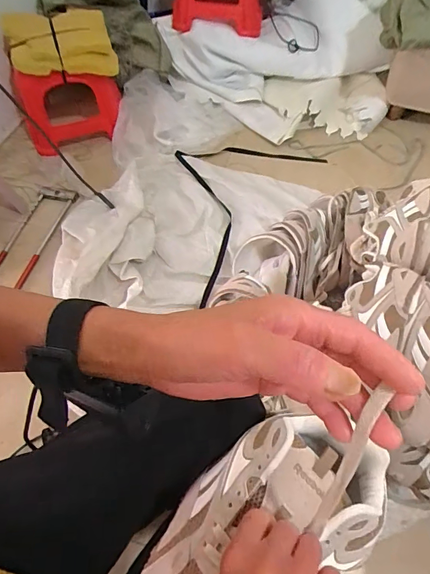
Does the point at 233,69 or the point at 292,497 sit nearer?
the point at 292,497

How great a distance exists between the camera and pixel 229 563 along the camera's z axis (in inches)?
9.65

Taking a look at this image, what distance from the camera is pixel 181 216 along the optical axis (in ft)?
3.483

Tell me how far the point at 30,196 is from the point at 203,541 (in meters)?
1.106

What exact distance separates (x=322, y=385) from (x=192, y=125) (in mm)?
1198

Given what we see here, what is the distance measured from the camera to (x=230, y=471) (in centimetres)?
34.7

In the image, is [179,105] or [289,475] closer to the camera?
[289,475]

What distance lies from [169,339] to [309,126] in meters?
1.244

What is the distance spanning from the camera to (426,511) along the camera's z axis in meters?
0.664

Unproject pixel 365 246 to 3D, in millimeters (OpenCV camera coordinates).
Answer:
(277, -74, 732)

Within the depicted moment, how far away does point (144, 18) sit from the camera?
1329 millimetres

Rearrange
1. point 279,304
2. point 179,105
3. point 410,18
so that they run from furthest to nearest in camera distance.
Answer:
point 179,105 → point 410,18 → point 279,304

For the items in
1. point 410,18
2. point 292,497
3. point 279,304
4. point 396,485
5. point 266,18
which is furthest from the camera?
point 266,18

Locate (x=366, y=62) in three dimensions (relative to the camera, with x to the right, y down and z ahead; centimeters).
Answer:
(51.1, -75.6, 133.1)

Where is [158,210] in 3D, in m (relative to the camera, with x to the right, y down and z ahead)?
(-0.153, -0.207, 1.073)

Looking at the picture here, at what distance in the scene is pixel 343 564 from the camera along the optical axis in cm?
32.3

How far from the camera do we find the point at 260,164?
3.974ft

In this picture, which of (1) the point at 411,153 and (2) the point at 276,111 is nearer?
(1) the point at 411,153

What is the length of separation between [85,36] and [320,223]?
2.833ft

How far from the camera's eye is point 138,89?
4.389 feet

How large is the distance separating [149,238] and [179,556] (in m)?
0.739

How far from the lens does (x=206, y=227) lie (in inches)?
40.19

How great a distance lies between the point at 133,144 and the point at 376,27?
860 mm
